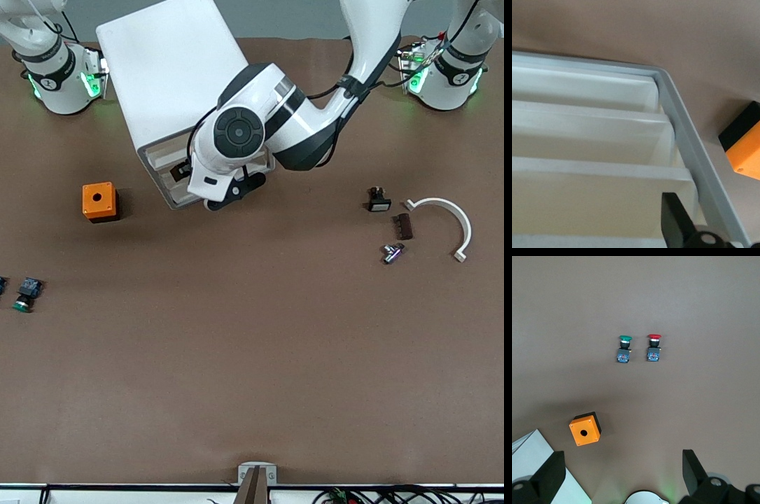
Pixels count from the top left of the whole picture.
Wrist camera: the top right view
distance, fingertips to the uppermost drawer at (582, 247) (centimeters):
2.2
